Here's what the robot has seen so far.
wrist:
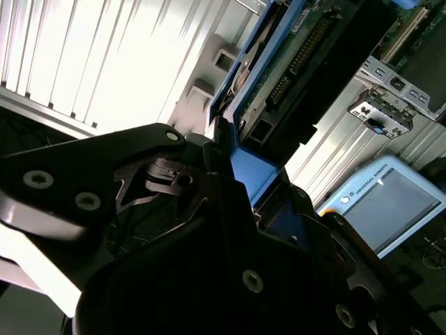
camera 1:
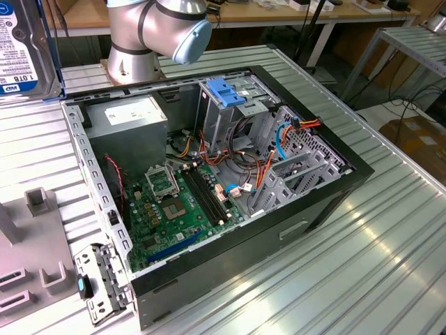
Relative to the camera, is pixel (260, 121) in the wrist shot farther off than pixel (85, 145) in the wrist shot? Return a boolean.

true

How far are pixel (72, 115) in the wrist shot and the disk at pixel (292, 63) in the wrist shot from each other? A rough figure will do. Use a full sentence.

Pixel (72, 115) in the wrist shot and the disk at pixel (292, 63) in the wrist shot are 491 mm apart.

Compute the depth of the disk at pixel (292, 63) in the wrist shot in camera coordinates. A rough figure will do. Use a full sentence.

The disk at pixel (292, 63) in the wrist shot appears at a camera distance of 123 mm.

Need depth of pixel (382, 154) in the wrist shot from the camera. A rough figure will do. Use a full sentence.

Pixel (382, 154) in the wrist shot lies at roughly 536 mm from the camera.

